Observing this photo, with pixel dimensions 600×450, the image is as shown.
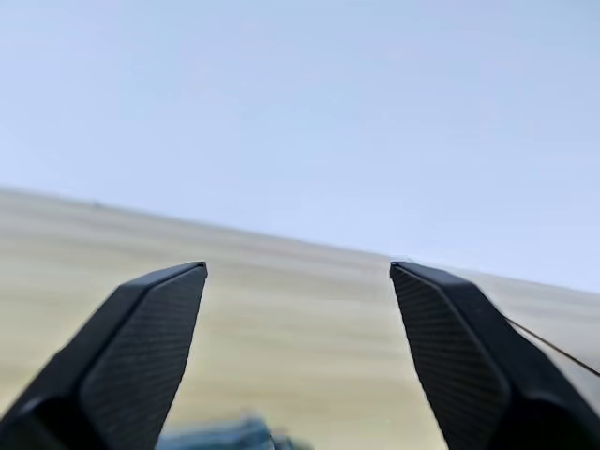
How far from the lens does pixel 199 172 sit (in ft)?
1.668

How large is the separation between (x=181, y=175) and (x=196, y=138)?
71 millimetres

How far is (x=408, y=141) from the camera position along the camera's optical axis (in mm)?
525

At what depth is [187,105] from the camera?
18.33 inches

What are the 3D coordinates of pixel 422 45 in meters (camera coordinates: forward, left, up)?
(0.463, -0.201, 0.319)

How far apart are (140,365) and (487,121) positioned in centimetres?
65.3

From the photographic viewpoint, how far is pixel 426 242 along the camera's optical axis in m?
0.592

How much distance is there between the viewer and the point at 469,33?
1.531ft

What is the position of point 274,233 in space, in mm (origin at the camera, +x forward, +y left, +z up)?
(561, 49, 15)

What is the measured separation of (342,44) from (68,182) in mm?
516

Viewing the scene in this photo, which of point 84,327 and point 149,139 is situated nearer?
point 84,327

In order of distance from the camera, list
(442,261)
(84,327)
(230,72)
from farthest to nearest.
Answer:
(442,261)
(230,72)
(84,327)

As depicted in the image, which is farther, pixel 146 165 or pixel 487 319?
pixel 146 165

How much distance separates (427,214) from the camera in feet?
1.877

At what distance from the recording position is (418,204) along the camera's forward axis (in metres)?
0.565

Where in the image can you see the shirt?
[226, 439]

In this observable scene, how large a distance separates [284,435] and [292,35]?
0.519m

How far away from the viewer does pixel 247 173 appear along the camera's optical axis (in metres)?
0.519
